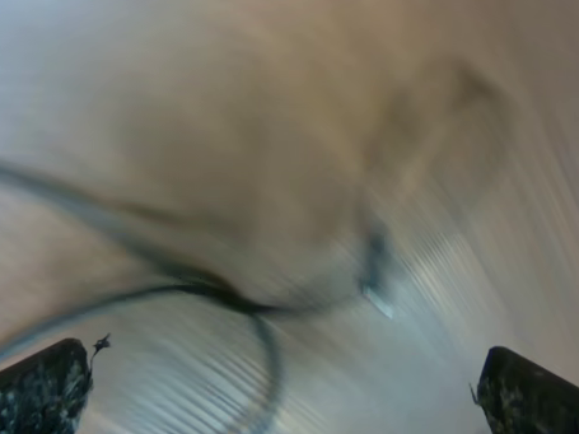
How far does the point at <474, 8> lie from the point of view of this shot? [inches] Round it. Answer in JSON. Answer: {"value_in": 9}
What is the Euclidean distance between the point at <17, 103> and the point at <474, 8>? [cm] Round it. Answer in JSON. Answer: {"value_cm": 24}
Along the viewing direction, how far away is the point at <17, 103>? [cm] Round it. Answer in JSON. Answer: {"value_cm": 17}
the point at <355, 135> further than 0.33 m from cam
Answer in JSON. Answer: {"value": false}
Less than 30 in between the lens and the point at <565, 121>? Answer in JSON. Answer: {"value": true}
